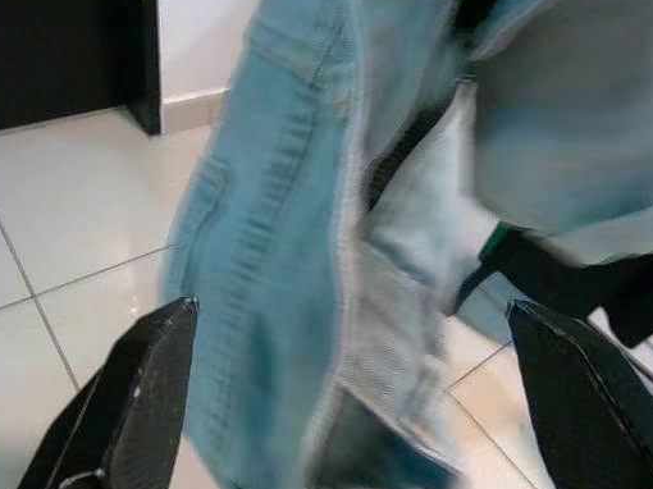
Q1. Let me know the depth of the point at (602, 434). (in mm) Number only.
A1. 78

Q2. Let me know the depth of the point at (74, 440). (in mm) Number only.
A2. 68

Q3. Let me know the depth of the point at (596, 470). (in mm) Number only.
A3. 78

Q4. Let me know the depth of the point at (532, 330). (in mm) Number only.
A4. 102

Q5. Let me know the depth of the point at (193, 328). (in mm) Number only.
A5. 107

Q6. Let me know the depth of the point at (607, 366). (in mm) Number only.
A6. 82

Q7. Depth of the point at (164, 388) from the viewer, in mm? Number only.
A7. 87

